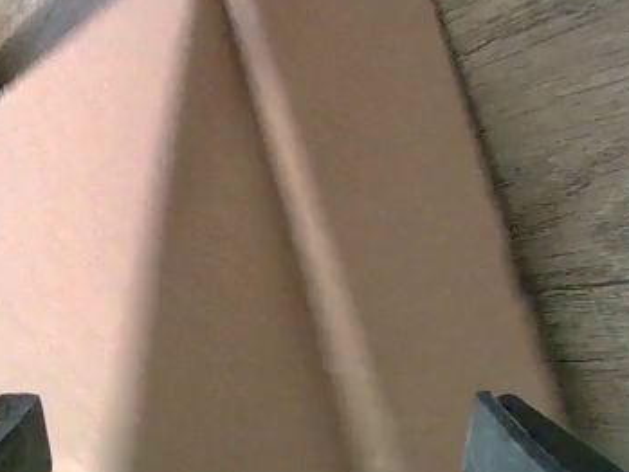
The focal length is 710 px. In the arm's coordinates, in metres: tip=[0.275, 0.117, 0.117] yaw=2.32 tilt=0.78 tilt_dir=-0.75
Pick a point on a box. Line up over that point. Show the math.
Box: at (218, 235)
Where the gripper would land: (585, 178)
Offset right in the picture ≈ -0.035 m
Offset up in the picture ≈ 0.005 m, ignoring height (the point only appears below the landing spot because of the viewpoint)
Picture right, in the arm's axes = (cos(yaw), sin(yaw)) = (cos(2.32), sin(2.32)) = (-0.681, 0.732)
Picture up, in the arm's axes = (-sin(yaw), cos(yaw)) = (-0.732, -0.681)
Move = offset right · picture right + offset up · picture up = -0.035 · (-0.681, 0.732) + 0.005 · (-0.732, -0.681) = (0.020, -0.029) m
Goal = tip + move = (0.275, 0.117) + (0.020, -0.029) = (0.295, 0.088) m
Length of the move = √(0.020² + (-0.029)²) = 0.035 m
Already lined up (within 0.02 m)? 0.035 ≥ 0.02, so no
